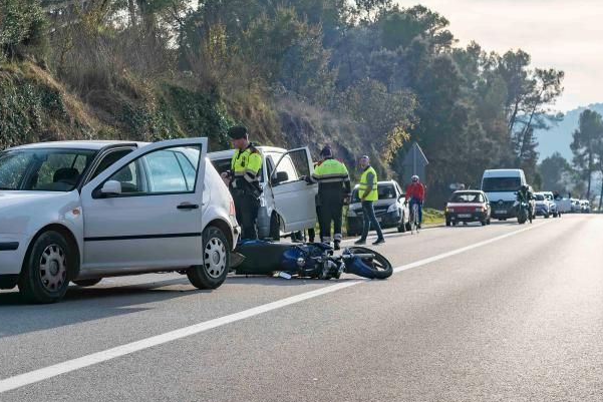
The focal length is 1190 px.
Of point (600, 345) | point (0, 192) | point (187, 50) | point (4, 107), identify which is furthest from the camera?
point (187, 50)

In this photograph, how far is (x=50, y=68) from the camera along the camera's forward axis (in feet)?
80.0

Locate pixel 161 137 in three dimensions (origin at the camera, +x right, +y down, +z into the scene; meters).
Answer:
(-3.22, -1.45, 27.23)

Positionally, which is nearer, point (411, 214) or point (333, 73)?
point (411, 214)

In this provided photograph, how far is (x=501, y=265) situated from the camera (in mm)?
19401

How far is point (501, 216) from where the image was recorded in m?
54.6

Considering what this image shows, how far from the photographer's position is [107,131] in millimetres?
24751

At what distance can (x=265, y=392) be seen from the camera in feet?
21.6

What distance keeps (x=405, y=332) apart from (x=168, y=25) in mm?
22988

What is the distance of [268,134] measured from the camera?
3861 cm

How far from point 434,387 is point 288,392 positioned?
2.94 ft

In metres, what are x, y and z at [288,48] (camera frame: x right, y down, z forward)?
(-0.62, -7.28, 56.87)

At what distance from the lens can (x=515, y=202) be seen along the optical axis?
178 feet

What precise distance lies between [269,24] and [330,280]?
4373 cm

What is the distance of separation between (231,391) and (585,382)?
2203 mm

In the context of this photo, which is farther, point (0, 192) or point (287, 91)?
point (287, 91)

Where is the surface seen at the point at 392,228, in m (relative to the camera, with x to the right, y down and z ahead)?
(3.02, 0.90, 39.81)

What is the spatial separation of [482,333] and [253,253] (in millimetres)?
5728

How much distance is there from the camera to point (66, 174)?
38.0ft

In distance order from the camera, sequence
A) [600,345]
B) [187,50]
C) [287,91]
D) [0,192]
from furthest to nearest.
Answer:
1. [287,91]
2. [187,50]
3. [0,192]
4. [600,345]

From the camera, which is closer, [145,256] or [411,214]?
[145,256]

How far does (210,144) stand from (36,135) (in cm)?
963

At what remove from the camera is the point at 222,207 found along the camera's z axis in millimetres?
13182
